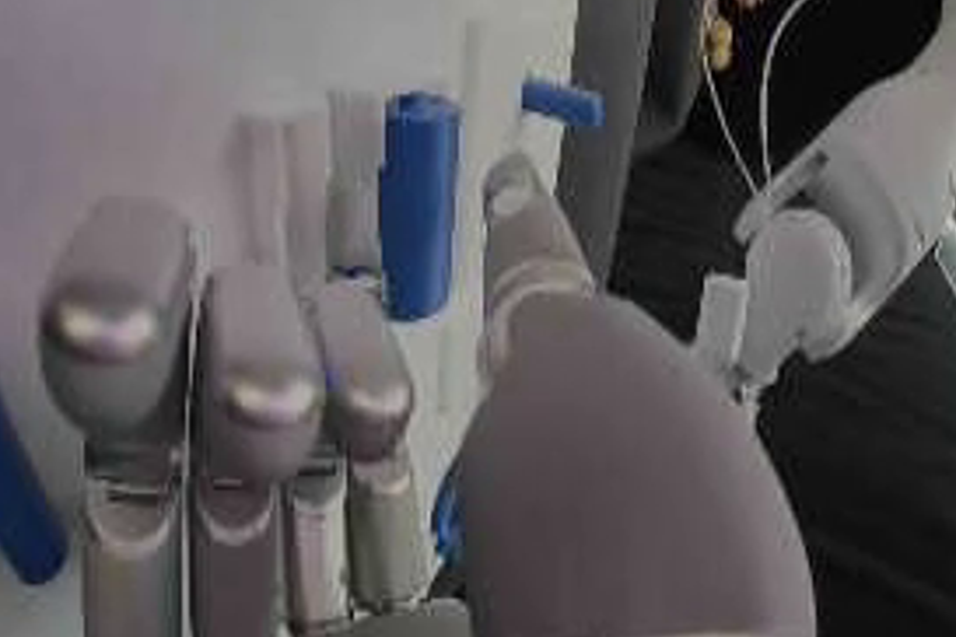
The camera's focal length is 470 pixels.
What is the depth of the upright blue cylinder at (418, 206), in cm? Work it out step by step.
Real size ~ 2.3 cm
Endpoints: (381, 204), (454, 209)
Size in pixels = sqrt((454 - 381)**2 + (209 - 204)**2) = 73 px
Distance = focal length * real size / size in pixels = 470 * 2.3 / 73 = 14.8 cm
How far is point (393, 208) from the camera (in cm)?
14.2
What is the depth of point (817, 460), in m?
0.954
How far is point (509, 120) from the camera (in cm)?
22.9
